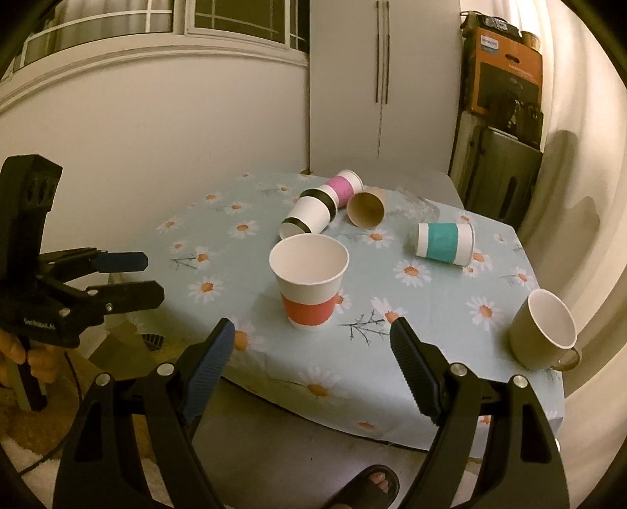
Q: Any idea how wide the orange-banded cup at (308,264) is, in millimetres?
A: 65 millimeters.
Q: What's your best estimate of how long the orange-banded cup at (308,264) is, in millimetres?
A: 96 millimeters.
Q: Need the closer of the teal-banded cup at (449,242) and the orange-banded cup at (308,264) to the camera.
A: The orange-banded cup.
